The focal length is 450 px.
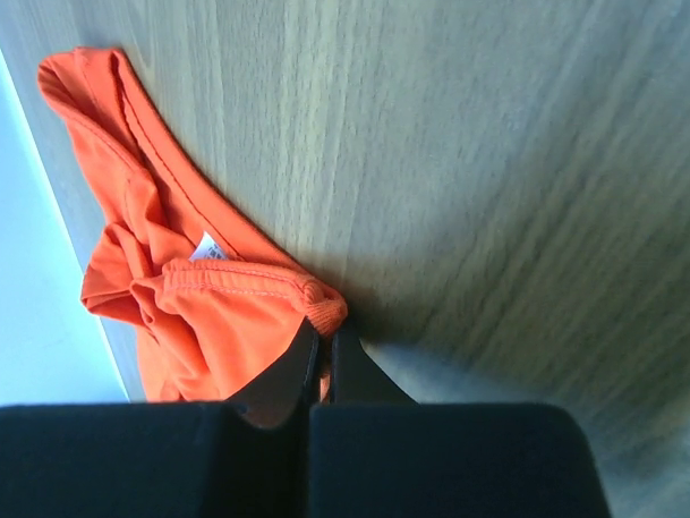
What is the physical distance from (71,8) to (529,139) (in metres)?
0.239

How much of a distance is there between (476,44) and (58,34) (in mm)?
263

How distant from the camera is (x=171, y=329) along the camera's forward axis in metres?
0.220

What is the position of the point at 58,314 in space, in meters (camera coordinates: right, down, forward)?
(-0.404, 0.078, 0.623)

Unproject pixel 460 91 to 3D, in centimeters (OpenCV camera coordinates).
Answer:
(2.2, -3.2, 8.6)

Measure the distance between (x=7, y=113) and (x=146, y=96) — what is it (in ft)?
1.155

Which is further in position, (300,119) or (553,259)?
(300,119)

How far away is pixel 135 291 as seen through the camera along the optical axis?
0.738 feet

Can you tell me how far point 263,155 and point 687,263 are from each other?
11.6 cm

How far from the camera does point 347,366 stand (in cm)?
9.8

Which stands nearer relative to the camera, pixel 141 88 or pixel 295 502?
pixel 295 502

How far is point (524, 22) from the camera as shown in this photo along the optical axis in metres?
0.072

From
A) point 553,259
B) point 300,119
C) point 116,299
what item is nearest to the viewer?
point 553,259

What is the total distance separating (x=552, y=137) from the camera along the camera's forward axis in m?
0.077

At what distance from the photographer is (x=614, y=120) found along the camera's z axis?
6.9cm

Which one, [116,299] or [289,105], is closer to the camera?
[289,105]

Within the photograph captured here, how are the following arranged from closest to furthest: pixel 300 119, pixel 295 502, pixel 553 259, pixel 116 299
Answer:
pixel 295 502, pixel 553 259, pixel 300 119, pixel 116 299

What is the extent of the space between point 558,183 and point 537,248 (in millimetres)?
14

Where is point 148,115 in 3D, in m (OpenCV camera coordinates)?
(-0.084, -0.062, 0.191)

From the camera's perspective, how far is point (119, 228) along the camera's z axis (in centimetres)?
24.5

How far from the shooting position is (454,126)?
90mm

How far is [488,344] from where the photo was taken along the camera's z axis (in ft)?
0.351

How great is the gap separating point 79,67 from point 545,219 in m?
0.216
